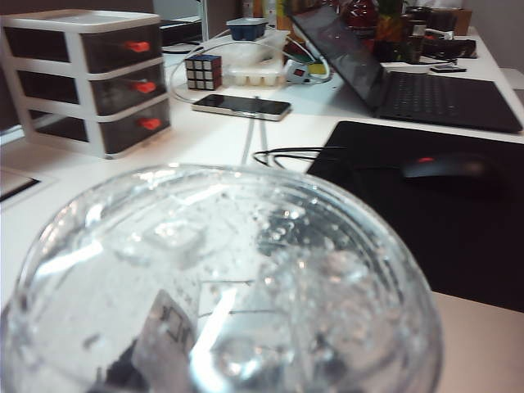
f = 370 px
**To grab the laptop from the side while staying clear of the phone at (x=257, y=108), approach from its right or left side, camera's view?**
right

**Which sits closer to the frame's right border: the laptop or the puzzle cube at (x=202, y=67)?**
the laptop

